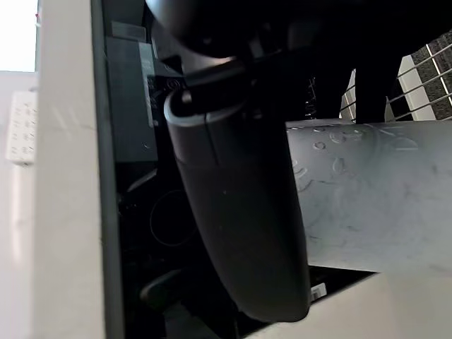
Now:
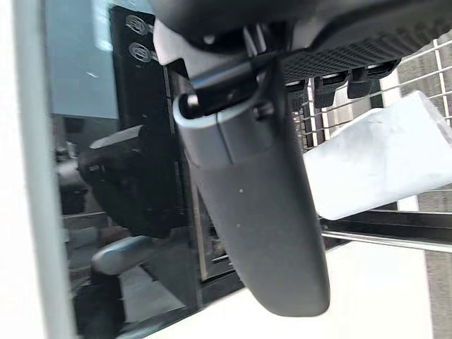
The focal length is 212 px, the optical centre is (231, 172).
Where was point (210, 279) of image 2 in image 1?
hidden
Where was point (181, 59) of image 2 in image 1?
on the gripper
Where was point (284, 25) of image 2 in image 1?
on the gripper
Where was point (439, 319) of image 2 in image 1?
out of view
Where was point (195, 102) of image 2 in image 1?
on the gripper
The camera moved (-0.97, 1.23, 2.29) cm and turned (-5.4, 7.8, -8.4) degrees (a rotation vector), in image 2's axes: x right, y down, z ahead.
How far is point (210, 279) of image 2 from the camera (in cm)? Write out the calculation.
Match in image 1: hidden, so can't triangulate
Estimated depth: about 25.7 cm
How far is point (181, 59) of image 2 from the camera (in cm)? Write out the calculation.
Match in image 1: it moves with the camera, so can't triangulate
Estimated depth: about 5.0 cm
